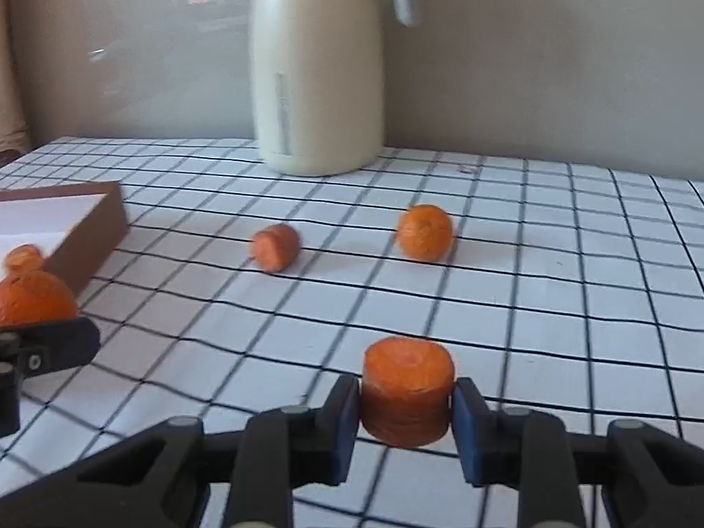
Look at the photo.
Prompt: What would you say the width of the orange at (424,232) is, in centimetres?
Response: Somewhere near 3.9 centimetres.

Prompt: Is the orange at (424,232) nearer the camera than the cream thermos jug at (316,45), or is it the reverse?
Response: The orange.

